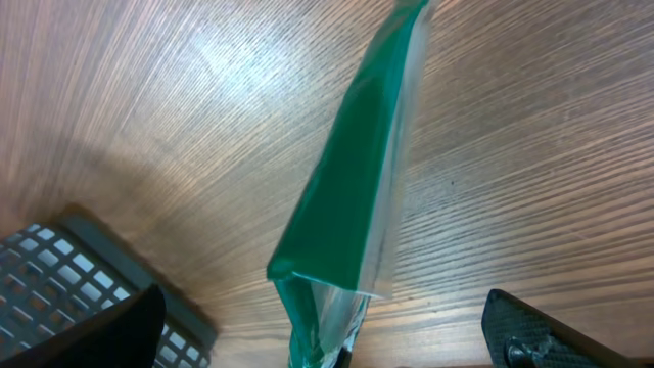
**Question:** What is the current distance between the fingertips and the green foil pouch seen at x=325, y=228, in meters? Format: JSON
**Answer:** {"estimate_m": 0.051}

